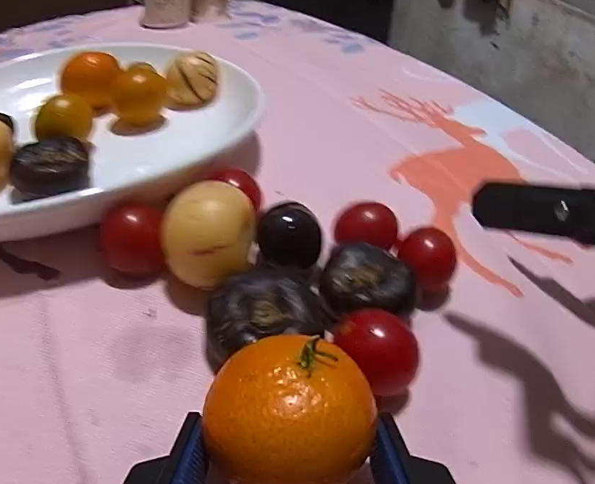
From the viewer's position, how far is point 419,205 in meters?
0.25

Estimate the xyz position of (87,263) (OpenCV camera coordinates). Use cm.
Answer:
(-9.1, 0.7, 17.7)

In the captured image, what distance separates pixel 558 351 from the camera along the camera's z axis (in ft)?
0.58

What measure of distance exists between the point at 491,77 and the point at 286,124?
1.47m

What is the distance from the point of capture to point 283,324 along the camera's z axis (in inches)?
5.54

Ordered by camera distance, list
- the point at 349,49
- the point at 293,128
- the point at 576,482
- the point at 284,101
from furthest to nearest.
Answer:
the point at 349,49
the point at 284,101
the point at 293,128
the point at 576,482

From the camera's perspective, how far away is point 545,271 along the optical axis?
22.5cm

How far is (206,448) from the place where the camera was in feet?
0.33

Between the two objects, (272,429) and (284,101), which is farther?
(284,101)

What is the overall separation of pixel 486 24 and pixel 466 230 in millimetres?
1543

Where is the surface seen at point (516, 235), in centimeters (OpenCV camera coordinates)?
(13.3, -0.8, 24.7)

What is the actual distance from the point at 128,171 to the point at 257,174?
72 millimetres

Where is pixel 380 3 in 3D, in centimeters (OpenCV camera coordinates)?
(33.4, -98.9, 160.7)

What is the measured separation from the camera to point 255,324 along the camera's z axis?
0.14 metres

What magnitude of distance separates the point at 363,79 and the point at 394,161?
17.3cm

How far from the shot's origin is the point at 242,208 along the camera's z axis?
16.5 centimetres

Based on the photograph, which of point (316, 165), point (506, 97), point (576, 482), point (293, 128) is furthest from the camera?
point (506, 97)

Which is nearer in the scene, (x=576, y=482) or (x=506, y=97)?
(x=576, y=482)

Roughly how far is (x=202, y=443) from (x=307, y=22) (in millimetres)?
631

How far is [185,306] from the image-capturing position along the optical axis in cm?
16.6

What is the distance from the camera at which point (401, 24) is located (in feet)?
5.63

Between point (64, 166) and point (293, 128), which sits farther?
point (293, 128)

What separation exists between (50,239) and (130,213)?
0.175 ft
